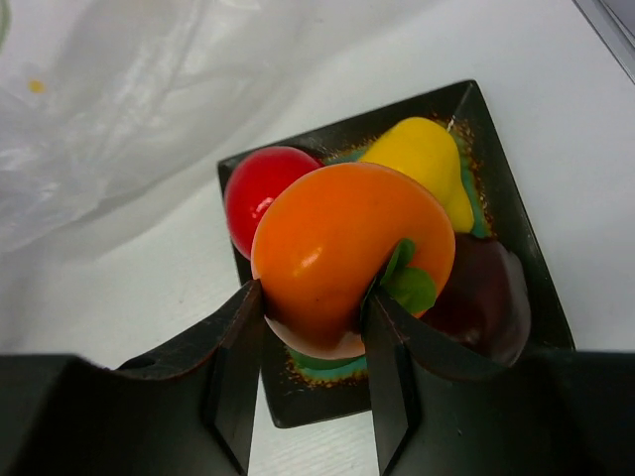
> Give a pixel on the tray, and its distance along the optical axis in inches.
(327, 402), 11 inches
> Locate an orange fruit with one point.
(337, 238)
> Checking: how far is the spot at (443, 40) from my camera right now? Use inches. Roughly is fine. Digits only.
12
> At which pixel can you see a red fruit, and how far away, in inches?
(264, 192), 9 inches
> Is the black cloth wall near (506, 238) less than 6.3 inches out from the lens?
not in the image
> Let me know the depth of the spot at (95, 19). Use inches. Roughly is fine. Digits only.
14
